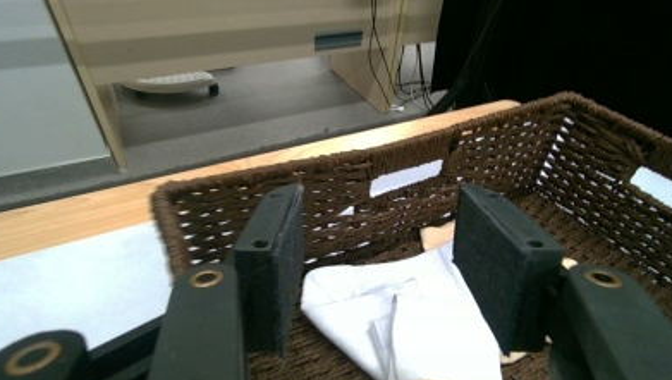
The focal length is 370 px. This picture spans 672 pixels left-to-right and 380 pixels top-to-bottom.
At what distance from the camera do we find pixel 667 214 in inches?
12.06

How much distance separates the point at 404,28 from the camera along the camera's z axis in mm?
1626

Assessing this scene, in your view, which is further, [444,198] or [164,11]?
[164,11]

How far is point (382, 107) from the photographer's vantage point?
1.84 metres

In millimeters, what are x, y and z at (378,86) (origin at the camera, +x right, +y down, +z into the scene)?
(206, -495, 1792)

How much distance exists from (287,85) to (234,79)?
11.61 inches

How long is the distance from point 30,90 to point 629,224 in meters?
1.48

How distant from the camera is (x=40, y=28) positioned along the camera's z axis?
105.6 centimetres

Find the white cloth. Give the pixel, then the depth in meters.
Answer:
(406, 322), 0.245 meters

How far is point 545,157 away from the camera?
0.39 m

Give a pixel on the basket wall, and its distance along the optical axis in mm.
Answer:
(528, 141), 366 mm

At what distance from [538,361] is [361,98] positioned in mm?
1788

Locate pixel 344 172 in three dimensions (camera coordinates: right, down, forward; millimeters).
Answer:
(6, -13, 278)

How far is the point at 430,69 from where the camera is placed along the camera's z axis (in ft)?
6.23

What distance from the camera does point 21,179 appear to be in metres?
1.30

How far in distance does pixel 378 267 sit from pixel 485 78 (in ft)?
4.56

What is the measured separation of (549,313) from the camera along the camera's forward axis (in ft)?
0.23

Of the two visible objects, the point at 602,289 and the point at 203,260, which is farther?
the point at 203,260

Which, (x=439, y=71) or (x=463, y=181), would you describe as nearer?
(x=463, y=181)
